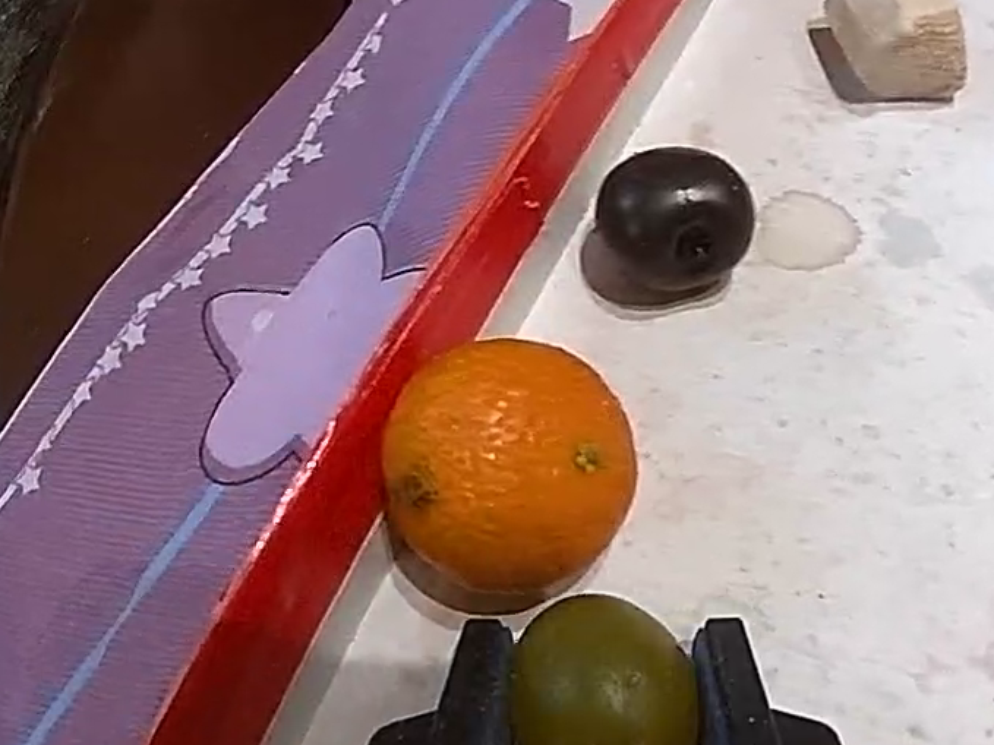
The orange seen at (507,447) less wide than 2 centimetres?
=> no
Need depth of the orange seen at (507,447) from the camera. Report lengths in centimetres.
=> 11.3 centimetres
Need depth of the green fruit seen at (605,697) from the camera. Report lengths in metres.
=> 0.107 metres
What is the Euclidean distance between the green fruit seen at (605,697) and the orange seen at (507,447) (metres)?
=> 0.034 metres
